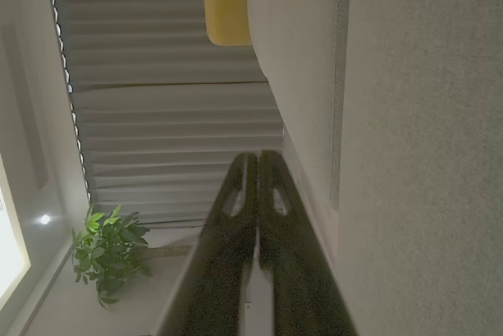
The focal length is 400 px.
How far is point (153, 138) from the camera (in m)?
4.064
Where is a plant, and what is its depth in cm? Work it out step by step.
Position in the image: (107, 252)
Edge pixels: (109, 214), (113, 303)
Apparent size = √((113 - 109)² + (303 - 214)²) = 89 px
Real size ≈ 76.2 cm
Distance from the camera = focal length × real size / apparent size = 400 × 76.2 / 89 = 342.5 cm
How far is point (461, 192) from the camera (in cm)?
20.2
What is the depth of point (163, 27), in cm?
373.9
